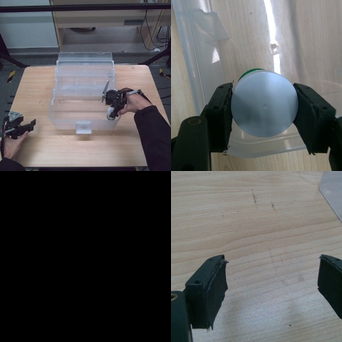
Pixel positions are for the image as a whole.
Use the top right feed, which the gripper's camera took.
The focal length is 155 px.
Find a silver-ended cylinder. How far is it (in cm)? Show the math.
Position in the image: (264, 103)
Edge pixels: (264, 70), (264, 137)
Apparent size = 137 − 70 = 67 px
Actual size ≈ 3.9 cm
Distance from the camera = focal length × actual size ÷ apparent size = 155 × 3.9 ÷ 67 = 9.0 cm
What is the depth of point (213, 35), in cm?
19.1
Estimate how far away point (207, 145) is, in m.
0.057
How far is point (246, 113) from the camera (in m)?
0.088
